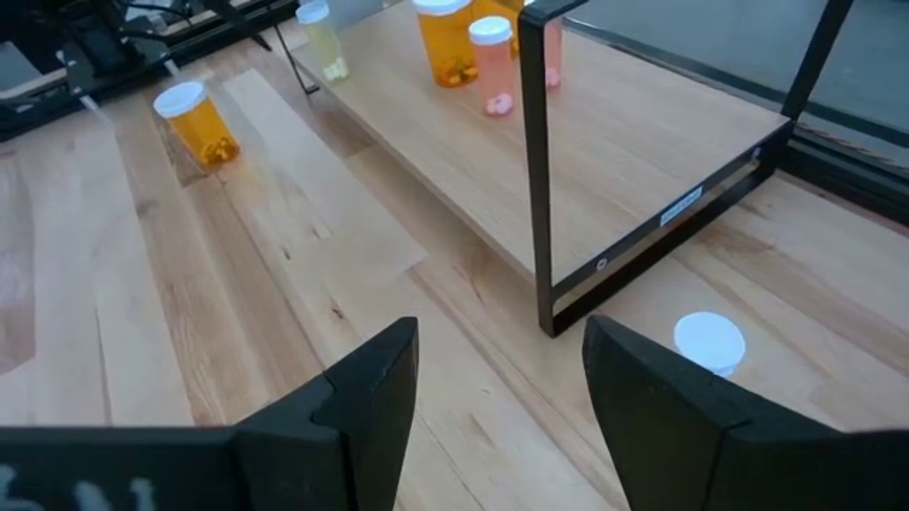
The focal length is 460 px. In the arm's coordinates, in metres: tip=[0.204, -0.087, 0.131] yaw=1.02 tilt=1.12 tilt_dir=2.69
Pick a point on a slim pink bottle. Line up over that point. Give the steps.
Slim pink bottle: at (490, 29)
Spot straight below the gripper: (543, 506)
Gap right in the image ~ 0.003 m
Gap up in the image ~ 0.247 m
Image right, in the arm's axes = (cos(yaw), sin(yaw)) = (cos(1.02), sin(1.02)) = (0.523, 0.852)
Image up, in the arm's axes = (-sin(yaw), cos(yaw)) = (-0.852, 0.523)
Move = gap right * image right + gap up * image up = 0.003 * (0.523, 0.852) + 0.247 * (-0.852, 0.523) = (-0.209, 0.132) m
Target = tip + move = (0.204, -0.087) + (-0.209, 0.132) = (-0.005, 0.045) m
Length of the move = sqrt((-0.209)**2 + 0.132**2) = 0.247 m
Lined up already (within 0.02 m)? 0.247 >= 0.02, so no
